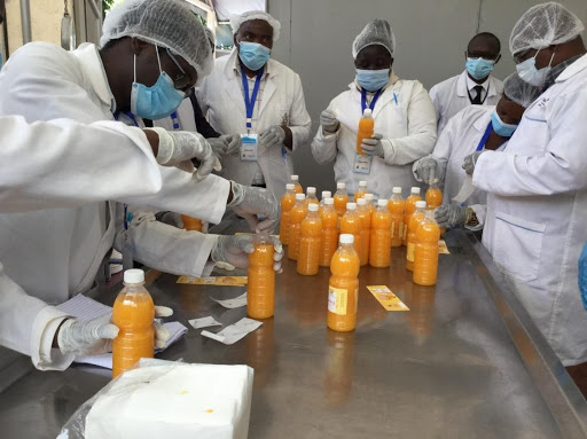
[request] Depth estimate for the white latex glove at 242,251, please.
[reply] 1.98 m
[request] If I'm looking through this camera, how far away is the orange juice bottle at 132,323?
[reply] 1.51 m
[request] Tell me how far into the scene the person in white lab coat at 257,104 sits, measured from the camera.
[reply] 3.34 m
[request] In terms of depth, which comes first from the camera: the blue face mask at 155,96 or the surface at 94,185?
[reply] the surface at 94,185
[request] What's the camera depth reading for the blue lanyard at 250,99?
[reply] 3.33 m
